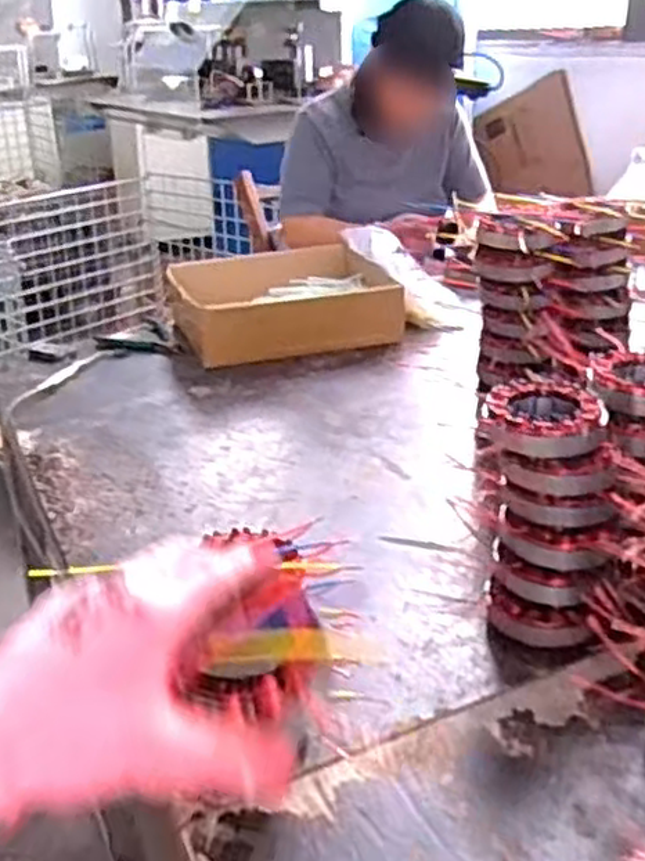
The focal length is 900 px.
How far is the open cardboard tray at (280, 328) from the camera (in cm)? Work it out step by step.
Edge pixels: (173, 319), (403, 292)
Physical size ≈ 37.0 cm
Size in the image = √((403 − 173)² + (319 − 292)²) = 232 px
Distance = focal length × physical size ÷ size in the image = 900 × 37.0 ÷ 232 = 143.5 cm
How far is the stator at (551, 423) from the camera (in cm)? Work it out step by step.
Edge pixels: (481, 419), (605, 419)
Physical size ≈ 9.6 cm
Size in the image = 605 − 481 = 124 px
Distance = focal length × physical size ÷ size in the image = 900 × 9.6 ÷ 124 = 69.7 cm
